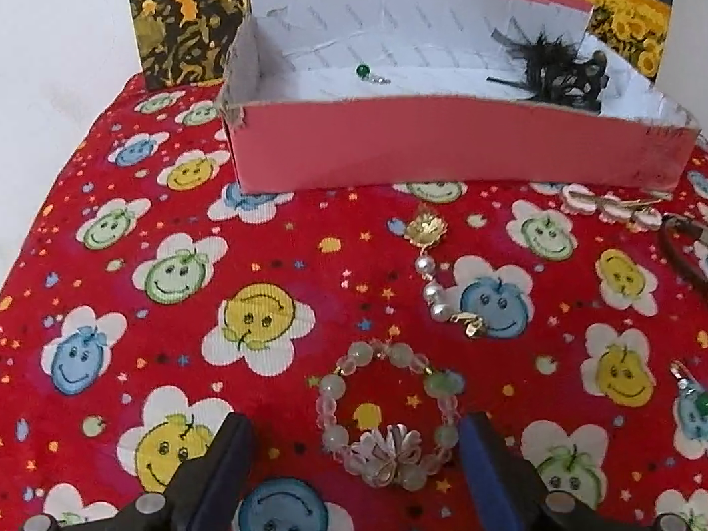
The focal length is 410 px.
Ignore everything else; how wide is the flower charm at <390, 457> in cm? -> 1.8 cm
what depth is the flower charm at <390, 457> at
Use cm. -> 11.4 cm
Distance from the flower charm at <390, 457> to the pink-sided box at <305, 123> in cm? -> 12.8 cm
